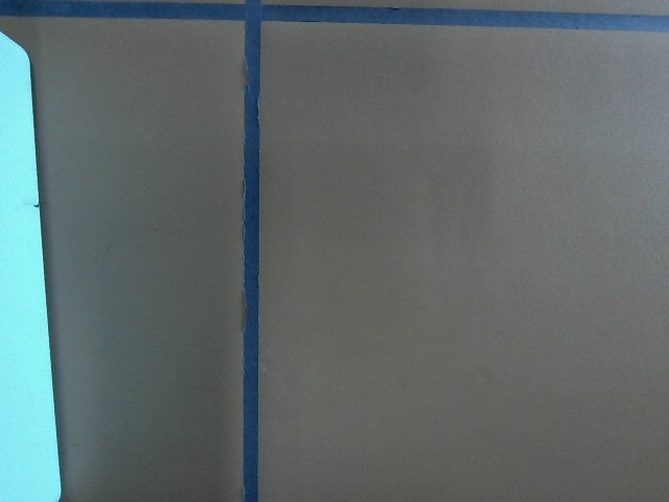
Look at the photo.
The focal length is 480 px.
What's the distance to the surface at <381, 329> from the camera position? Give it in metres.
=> 0.319 m.
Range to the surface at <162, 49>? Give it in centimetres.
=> 30.1 cm.
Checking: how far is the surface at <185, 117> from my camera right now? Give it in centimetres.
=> 30.5 cm.
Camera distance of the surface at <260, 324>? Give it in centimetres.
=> 31.7 cm.
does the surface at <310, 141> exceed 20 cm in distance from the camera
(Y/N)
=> Y.
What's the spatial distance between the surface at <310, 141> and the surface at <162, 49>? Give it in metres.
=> 0.108 m.
